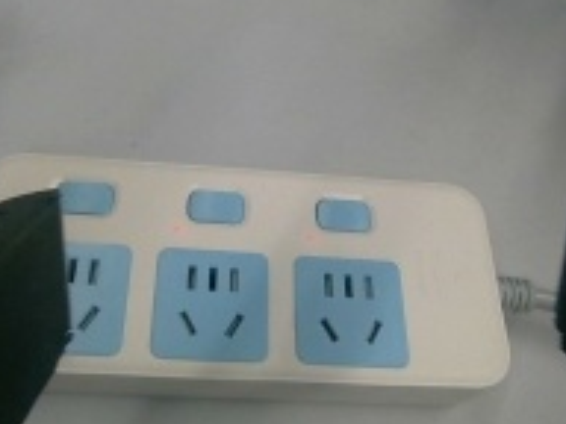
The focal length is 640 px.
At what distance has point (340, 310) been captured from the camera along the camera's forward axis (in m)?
0.198

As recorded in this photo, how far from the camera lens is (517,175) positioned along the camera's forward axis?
0.269 m

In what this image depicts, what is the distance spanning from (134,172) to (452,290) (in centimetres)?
11.0

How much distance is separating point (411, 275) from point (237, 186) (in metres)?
0.063

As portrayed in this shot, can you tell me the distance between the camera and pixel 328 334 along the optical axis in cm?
19.4

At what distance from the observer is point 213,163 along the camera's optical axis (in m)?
0.250

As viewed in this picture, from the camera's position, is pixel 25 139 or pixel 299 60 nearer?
pixel 25 139

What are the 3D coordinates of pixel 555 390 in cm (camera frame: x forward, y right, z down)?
(22.9, 9.5, 6.2)

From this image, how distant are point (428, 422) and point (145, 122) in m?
0.152

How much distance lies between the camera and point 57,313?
92mm

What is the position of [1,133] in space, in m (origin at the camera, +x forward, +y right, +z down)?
(0.241, -0.109, -0.030)

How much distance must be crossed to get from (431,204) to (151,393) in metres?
0.111

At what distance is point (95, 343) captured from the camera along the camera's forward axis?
0.598ft

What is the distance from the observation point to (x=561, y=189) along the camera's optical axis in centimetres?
26.9

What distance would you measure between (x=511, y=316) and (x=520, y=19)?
0.511 ft

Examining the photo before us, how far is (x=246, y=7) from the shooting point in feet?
0.953

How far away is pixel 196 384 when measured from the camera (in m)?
0.188

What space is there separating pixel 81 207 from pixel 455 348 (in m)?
0.124

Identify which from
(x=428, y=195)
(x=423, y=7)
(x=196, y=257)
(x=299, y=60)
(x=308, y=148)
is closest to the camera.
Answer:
(x=196, y=257)

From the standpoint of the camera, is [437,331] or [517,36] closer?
[437,331]

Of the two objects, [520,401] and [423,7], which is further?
[423,7]

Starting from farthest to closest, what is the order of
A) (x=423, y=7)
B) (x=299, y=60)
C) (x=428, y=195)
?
(x=423, y=7), (x=299, y=60), (x=428, y=195)

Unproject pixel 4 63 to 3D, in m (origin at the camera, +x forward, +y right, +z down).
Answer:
(0.256, -0.115, -0.061)
